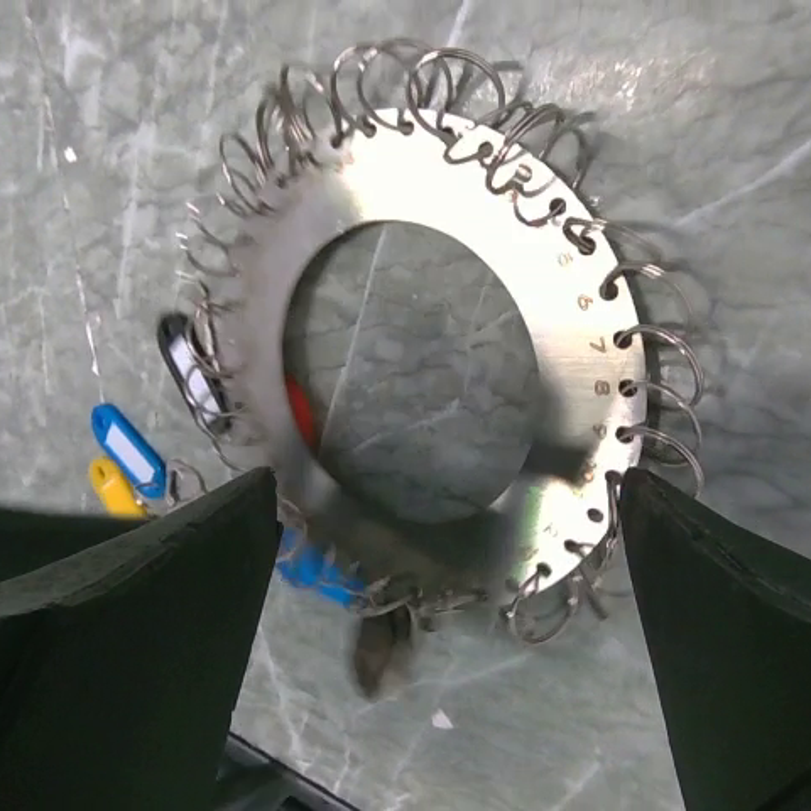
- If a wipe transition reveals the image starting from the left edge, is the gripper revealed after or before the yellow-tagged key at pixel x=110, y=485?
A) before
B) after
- B) after
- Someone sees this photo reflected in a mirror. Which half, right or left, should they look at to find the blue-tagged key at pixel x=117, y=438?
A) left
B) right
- B) right
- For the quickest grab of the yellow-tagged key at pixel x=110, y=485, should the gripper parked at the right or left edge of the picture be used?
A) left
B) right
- A) left
